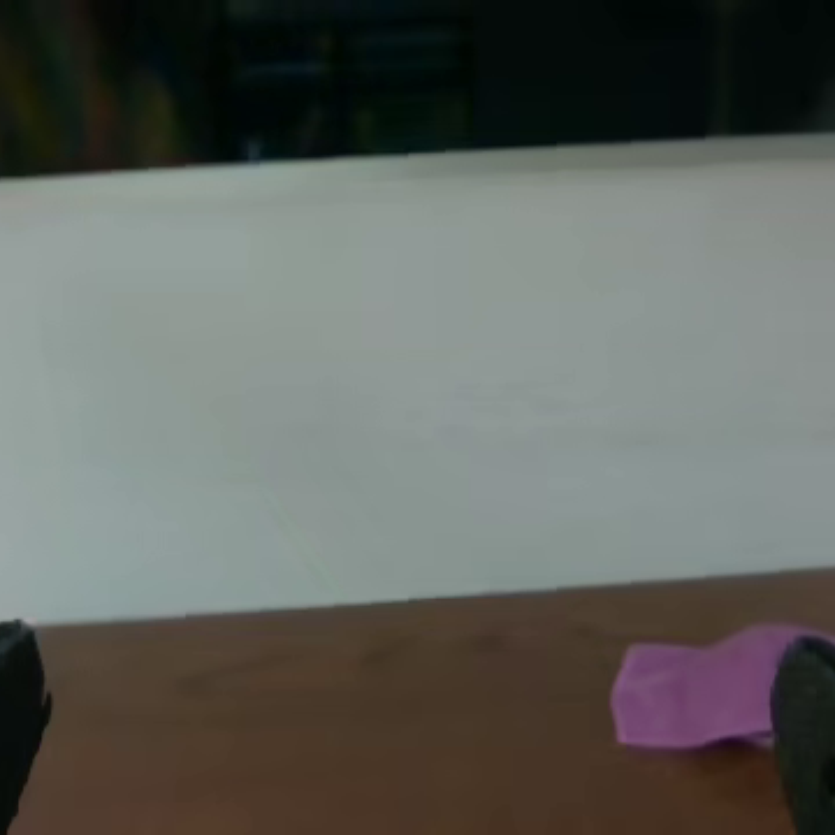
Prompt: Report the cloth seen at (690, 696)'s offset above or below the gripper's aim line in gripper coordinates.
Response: down 28.4 cm

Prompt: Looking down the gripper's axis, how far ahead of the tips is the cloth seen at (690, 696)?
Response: 28.2 cm

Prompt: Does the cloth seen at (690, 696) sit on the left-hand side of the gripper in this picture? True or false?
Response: false

